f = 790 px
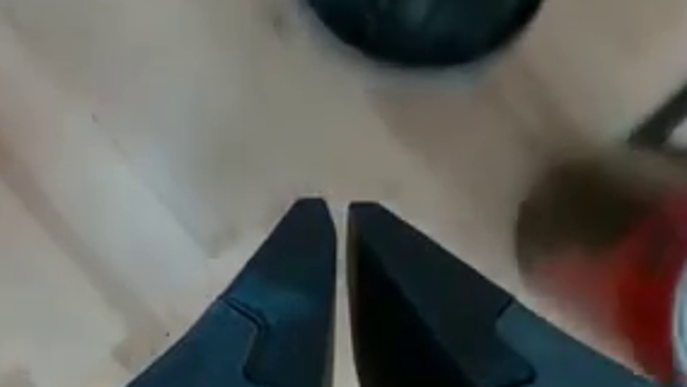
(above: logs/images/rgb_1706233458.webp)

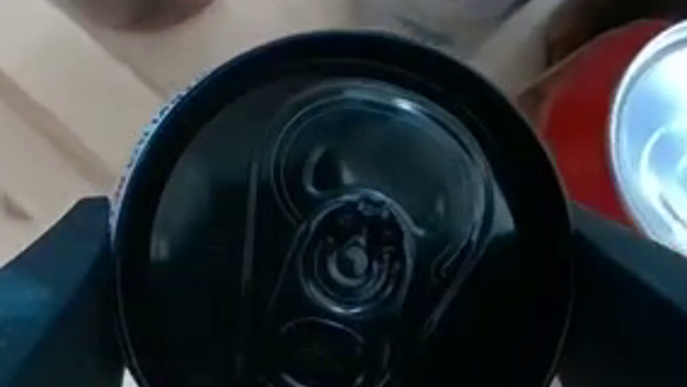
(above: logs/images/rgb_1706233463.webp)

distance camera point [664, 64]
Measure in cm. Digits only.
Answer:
16
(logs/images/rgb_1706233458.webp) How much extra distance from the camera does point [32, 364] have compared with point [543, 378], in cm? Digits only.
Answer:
25
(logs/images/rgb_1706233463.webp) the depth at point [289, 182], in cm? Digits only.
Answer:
10
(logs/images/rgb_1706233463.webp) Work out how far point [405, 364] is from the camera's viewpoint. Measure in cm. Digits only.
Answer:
10
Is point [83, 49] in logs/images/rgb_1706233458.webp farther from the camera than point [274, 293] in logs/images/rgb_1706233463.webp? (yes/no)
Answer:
Yes
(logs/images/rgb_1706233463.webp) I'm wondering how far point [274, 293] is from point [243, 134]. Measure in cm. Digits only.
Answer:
2
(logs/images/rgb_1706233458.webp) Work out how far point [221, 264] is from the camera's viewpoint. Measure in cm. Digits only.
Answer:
32
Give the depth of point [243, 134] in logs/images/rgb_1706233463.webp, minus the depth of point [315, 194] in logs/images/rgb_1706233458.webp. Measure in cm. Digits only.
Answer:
-22
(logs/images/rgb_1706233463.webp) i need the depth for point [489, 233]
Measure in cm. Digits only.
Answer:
10
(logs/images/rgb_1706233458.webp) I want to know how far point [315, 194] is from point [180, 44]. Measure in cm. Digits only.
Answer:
8
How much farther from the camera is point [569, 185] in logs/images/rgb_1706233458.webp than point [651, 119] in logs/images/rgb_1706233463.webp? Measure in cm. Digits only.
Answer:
13
